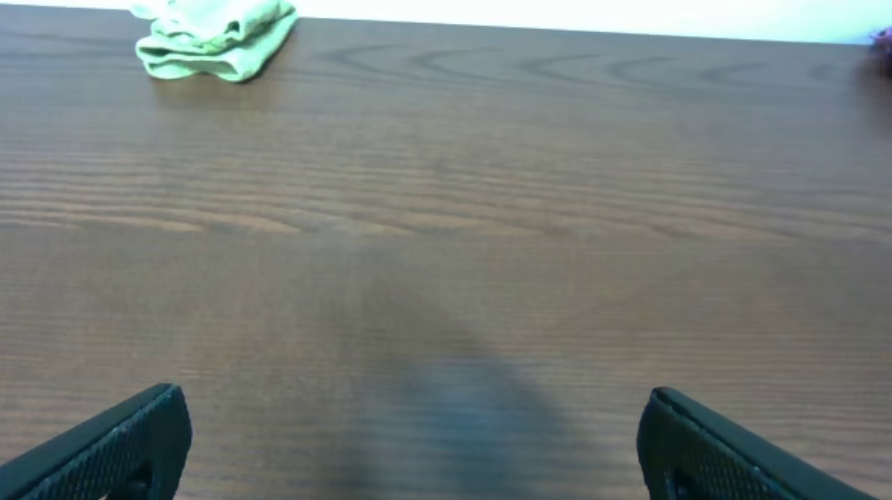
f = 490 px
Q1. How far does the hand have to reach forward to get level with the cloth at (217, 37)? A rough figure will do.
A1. 0.39 m

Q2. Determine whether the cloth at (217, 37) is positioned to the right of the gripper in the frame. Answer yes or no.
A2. no

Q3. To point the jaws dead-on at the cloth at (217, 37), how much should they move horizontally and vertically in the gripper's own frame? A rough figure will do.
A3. left by 0.17 m; up by 0.04 m

